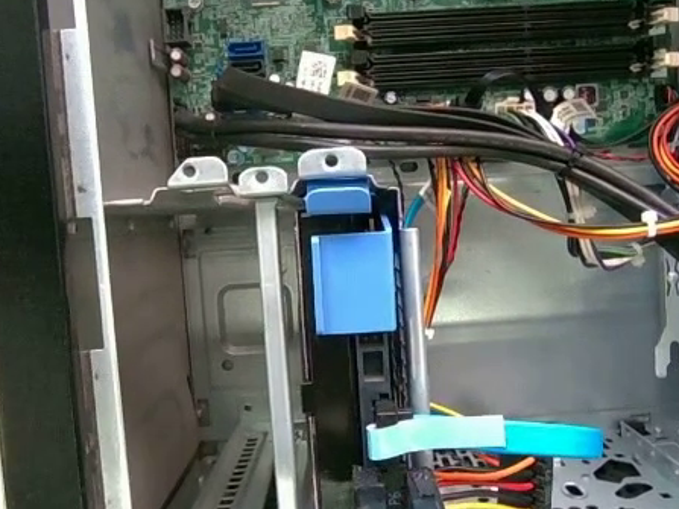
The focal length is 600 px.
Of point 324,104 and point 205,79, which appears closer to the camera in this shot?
point 324,104

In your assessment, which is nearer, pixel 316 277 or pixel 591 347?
pixel 316 277

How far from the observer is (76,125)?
0.470 ft

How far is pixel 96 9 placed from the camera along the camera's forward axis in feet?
0.69

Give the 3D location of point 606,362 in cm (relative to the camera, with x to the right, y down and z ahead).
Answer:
(14.3, 5.8, 31.7)

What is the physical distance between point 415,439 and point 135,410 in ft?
0.38

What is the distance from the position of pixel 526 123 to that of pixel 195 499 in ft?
0.70

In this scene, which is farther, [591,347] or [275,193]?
[591,347]

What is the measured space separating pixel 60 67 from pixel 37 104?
0.037ft

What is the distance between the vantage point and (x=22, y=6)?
0.444ft

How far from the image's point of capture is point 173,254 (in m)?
0.29

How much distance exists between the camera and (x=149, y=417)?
0.774 ft

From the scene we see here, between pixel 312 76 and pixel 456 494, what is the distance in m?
0.16

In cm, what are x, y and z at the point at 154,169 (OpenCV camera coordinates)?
(-8.1, -3.7, 26.4)

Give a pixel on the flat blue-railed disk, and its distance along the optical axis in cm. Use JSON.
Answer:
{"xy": [354, 283], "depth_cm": 15.6}

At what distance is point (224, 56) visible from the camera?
290mm

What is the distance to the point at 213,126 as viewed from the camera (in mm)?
248

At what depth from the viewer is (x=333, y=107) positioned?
0.726ft
